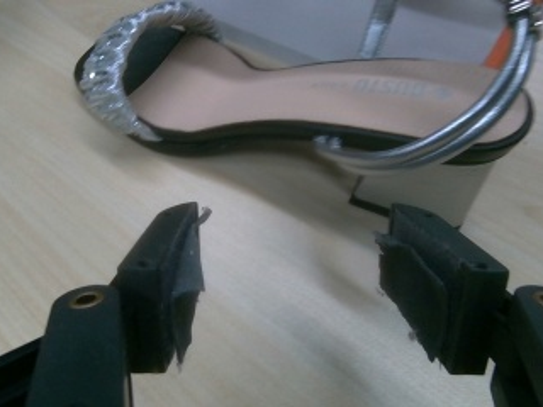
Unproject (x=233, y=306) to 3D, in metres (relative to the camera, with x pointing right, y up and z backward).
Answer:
(-0.016, -0.043, -0.153)

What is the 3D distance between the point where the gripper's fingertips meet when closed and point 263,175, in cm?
8.1

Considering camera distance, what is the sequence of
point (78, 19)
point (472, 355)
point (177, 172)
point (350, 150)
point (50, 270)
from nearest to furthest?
point (472, 355) → point (350, 150) → point (50, 270) → point (177, 172) → point (78, 19)

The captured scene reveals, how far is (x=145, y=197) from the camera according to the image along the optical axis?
18.6 centimetres

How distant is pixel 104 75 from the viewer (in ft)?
0.58

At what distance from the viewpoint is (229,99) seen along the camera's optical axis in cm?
19.3

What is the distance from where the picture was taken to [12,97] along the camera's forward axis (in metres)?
0.24

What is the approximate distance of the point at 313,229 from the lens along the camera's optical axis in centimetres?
17.1

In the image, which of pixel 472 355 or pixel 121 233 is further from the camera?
pixel 121 233

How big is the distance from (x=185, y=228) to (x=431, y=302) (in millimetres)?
56

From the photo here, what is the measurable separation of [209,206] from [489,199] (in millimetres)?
133

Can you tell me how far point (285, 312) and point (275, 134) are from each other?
7.6 centimetres

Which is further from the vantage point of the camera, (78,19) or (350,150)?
(78,19)

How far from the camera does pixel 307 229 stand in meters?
0.17

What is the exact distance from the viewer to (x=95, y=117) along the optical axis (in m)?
0.22

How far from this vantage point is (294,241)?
0.17m

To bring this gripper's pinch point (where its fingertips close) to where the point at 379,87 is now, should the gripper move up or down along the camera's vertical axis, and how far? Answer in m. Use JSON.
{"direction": "up", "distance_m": 0.054}

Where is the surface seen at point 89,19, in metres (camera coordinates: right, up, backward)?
(-0.147, 0.149, -0.291)

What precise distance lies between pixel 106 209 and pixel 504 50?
0.22 metres

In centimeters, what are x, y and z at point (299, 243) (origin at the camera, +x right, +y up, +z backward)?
(1.2, -1.8, -16.7)

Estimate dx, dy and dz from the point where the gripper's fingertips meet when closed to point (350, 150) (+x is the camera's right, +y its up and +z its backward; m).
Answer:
(0.026, 0.027, -0.032)

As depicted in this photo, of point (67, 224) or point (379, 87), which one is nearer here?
point (379, 87)

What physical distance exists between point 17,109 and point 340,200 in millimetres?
214

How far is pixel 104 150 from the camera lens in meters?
0.21

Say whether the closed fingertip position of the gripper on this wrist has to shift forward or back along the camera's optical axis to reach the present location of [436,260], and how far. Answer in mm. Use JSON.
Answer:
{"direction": "back", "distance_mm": 34}

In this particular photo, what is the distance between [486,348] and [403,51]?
20.7 cm

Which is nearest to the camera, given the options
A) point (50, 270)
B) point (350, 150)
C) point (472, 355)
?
point (472, 355)
